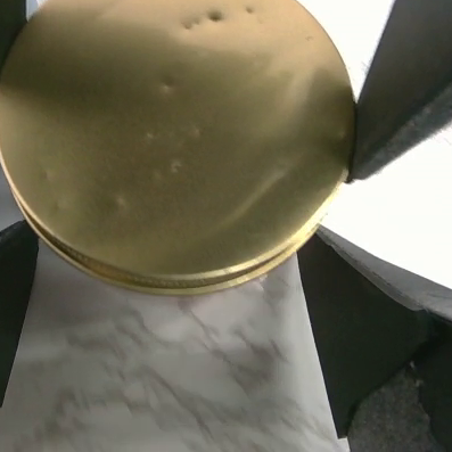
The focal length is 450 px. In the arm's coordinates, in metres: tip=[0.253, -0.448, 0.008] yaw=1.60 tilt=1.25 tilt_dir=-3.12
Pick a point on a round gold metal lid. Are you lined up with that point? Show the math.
Round gold metal lid: at (174, 98)
Going straight down, the gripper lands at: (169, 236)
Gap right in the image ≈ 0.000 m
Gap up in the image ≈ 0.017 m
Image right, in the arm's axes = (cos(yaw), sin(yaw)) = (cos(1.60), sin(1.60)) = (-0.029, 1.000)
Image up, in the arm's axes = (-sin(yaw), cos(yaw)) = (-1.000, -0.029)
Move = gap right × image right + gap up × image up = 0.000 × (-0.029, 1.000) + 0.017 × (-1.000, -0.029) = (-0.017, 0.000) m
Goal = tip + move = (0.253, -0.448) + (-0.017, 0.000) = (0.236, -0.448) m
Distance to move = √((-0.017)² + 0.000²) = 0.017 m
Lined up (within 0.02 m)? 0.017 < 0.02, so yes
